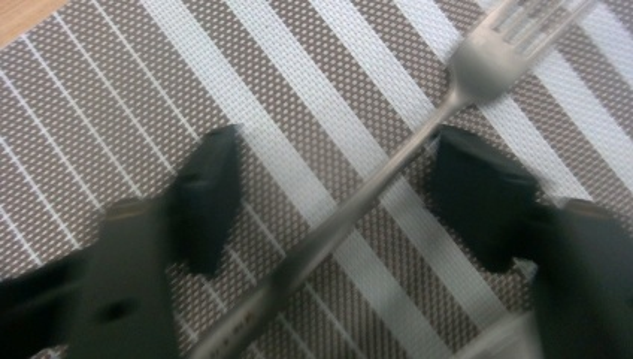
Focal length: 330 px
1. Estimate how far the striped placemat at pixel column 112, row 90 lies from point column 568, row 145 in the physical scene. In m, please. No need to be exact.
about 0.16 meters
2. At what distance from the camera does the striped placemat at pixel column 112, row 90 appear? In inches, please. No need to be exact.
about 4 inches
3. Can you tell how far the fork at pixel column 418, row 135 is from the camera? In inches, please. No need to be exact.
about 4 inches
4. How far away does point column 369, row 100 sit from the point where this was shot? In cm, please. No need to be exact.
about 11 centimeters
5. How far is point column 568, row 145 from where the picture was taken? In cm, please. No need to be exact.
about 11 centimeters
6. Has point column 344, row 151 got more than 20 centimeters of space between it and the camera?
no
